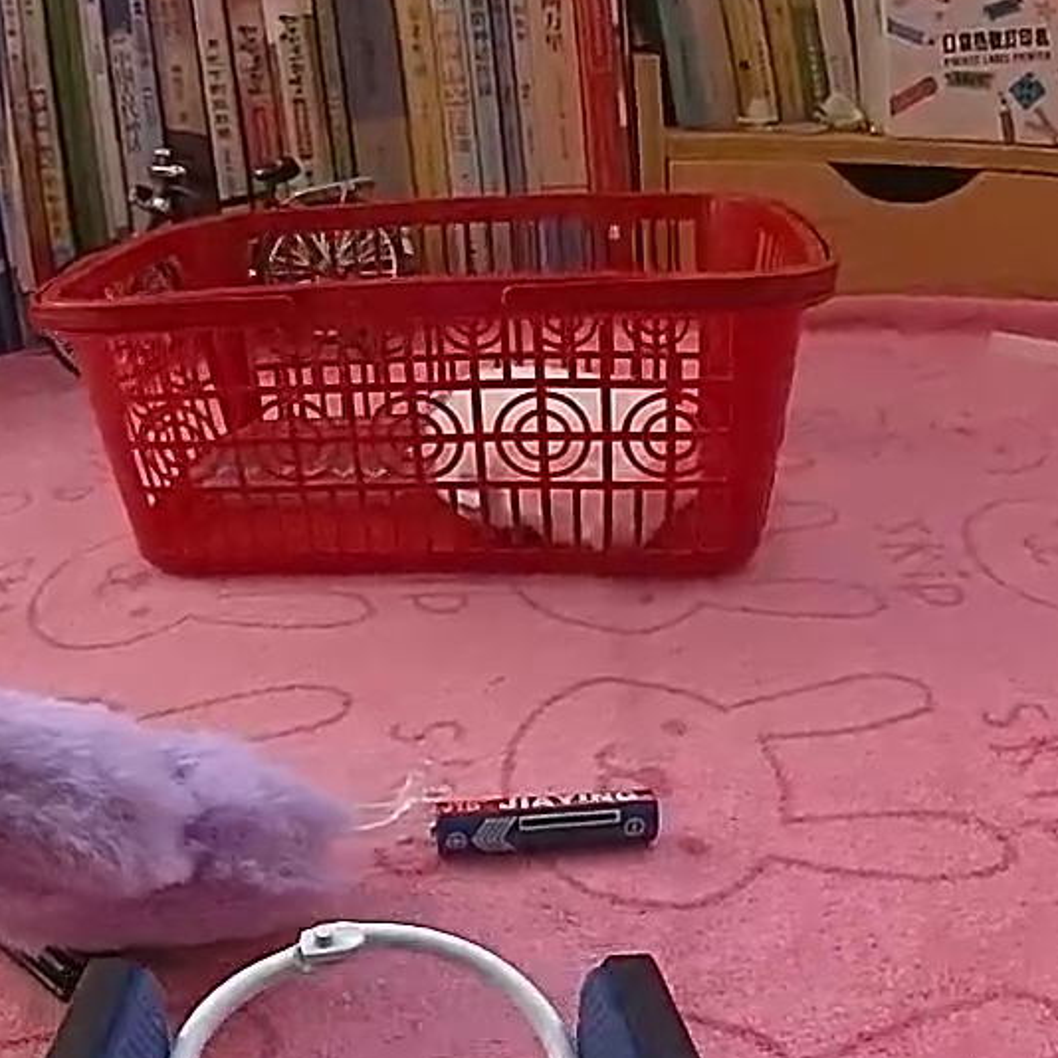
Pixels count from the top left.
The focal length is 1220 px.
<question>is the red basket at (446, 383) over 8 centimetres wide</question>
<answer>Yes</answer>
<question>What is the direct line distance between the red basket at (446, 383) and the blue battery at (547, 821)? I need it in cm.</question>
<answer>Approximately 12.3 centimetres</answer>
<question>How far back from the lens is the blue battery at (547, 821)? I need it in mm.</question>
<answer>Approximately 226 millimetres</answer>
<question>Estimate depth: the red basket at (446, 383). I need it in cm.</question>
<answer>Approximately 29.6 centimetres</answer>
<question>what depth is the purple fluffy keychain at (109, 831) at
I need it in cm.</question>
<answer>Approximately 16.5 centimetres</answer>
